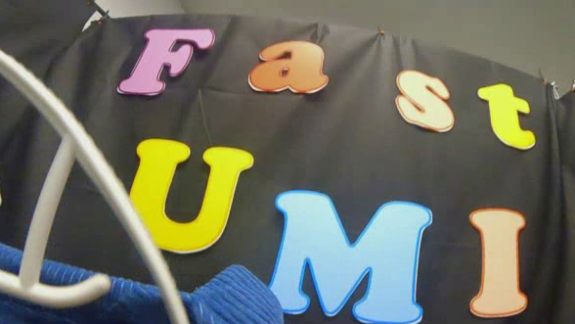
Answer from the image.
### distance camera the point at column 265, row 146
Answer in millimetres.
737 millimetres

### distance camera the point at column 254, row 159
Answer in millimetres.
719 millimetres

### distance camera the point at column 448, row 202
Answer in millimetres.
615 millimetres

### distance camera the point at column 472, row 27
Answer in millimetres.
1940 millimetres

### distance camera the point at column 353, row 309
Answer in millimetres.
505 millimetres

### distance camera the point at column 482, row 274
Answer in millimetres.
515 millimetres

